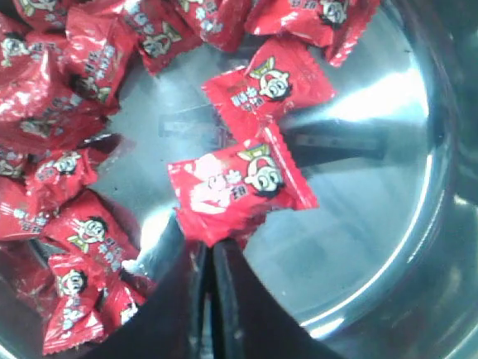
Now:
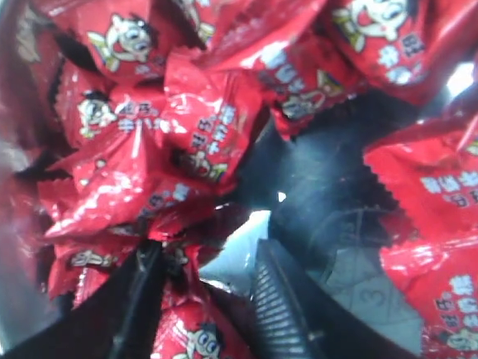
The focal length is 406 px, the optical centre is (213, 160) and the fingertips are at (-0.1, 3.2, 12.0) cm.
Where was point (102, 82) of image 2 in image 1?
[20, 27]
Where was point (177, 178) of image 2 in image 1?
[73, 91]
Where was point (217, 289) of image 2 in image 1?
[104, 198]
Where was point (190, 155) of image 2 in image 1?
[83, 80]
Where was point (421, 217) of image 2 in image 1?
[232, 124]
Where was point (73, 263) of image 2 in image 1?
out of view
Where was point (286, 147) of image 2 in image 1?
[153, 82]
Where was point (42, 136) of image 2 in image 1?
out of view
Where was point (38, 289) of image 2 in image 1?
out of view
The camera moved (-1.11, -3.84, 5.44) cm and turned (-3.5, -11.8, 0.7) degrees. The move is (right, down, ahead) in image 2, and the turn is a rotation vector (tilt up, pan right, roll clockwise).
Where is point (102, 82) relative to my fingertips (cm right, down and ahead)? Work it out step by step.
Same point in image 1: (20, 27)
Lens distortion: small
With the camera's turn undone = (20, 27) rotated by (3.5, 11.8, -0.7) degrees = (110, 11)
Parallax in y = 11 − 82 = -71 px
Pixels from centre = 11 − 160 = -149 px
Depth = (focal length × move down − pixels from centre × move ahead) ÷ parallax = (406 × (-3.84) − (-149) × 5.44) ÷ (-71) = (-1559.04 − (-810.56)) ÷ (-71) = -748.48 ÷ (-71) = 10.5 cm
Right of the camera = (x − centre x) × depth ÷ focal length = (102 − 213) × 10.5 ÷ 406 = -2.9 cm
Down from the camera = (y − centre y) × depth ÷ focal length = (82 − 160) × 10.5 ÷ 406 = -2.0 cm
Offset = (right, down, depth) − fingertips = (-2.9, -2.0, 10.5) − (-0.1, 3.2, 12.0) = (-2.8, -5.2, -1.5) cm
If I closed now, would that point be between the fingertips? no
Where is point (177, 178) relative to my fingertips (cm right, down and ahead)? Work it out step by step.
Same point in image 1: (73, 91)
Lens distortion: small
With the camera's turn undone = (73, 91) rotated by (3.5, 11.8, -0.7) degrees = (160, 70)
Parallax in y = 70 − 178 = -108 px
Pixels from centre = 70 − 160 = -90 px
Depth = (focal length × move down − pixels from centre × move ahead) ÷ parallax = (406 × (-3.84) − (-90) × 5.44) ÷ (-108) = (-1559.04 − (-489.6)) ÷ (-108) = -1069.44 ÷ (-108) = 9.9 cm
Right of the camera = (x − centre x) × depth ÷ focal length = (177 − 213) × 9.9 ÷ 406 = -0.9 cm
Down from the camera = (y − centre y) × depth ÷ focal length = (178 − 160) × 9.9 ÷ 406 = 0.4 cm
Offset = (right, down, depth) − fingertips = (-0.9, 0.4, 9.9) − (-0.1, 3.2, 12.0) = (-0.8, -2.8, -2.1) cm
If I closed now, would that point be between the fingertips? no
